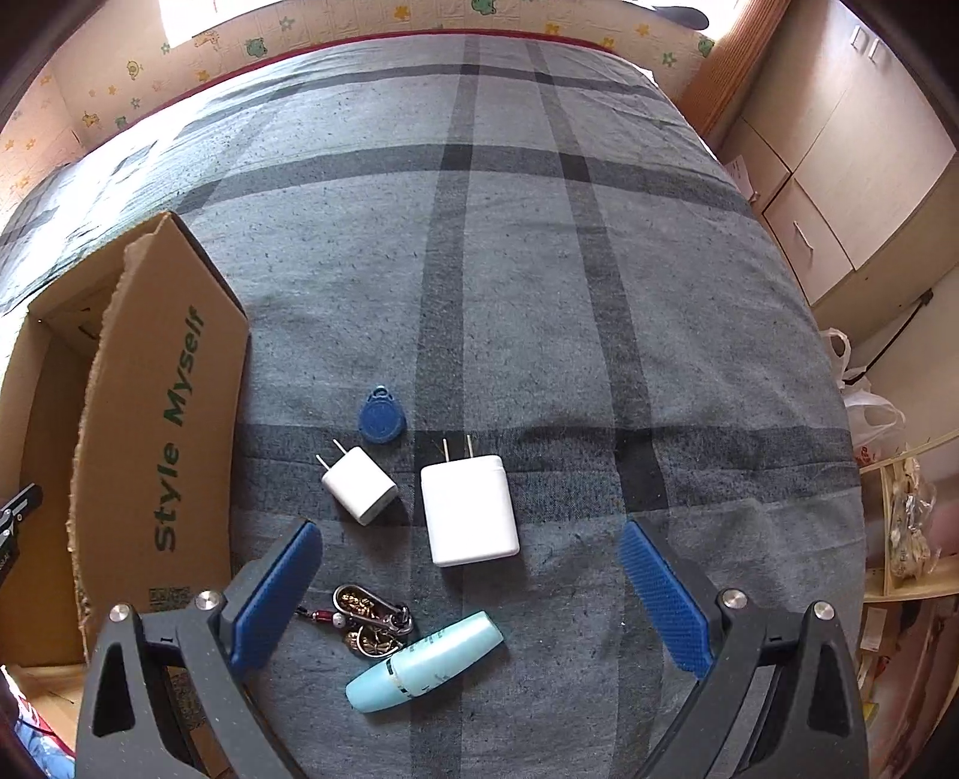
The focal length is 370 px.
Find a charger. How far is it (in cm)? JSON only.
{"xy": [467, 507], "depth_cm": 17.1}
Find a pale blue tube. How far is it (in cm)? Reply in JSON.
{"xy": [431, 661], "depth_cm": 14.7}
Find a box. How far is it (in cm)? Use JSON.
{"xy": [165, 353], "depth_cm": 13.0}
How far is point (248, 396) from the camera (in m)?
0.206
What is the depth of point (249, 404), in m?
0.204
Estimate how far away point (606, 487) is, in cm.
19.0
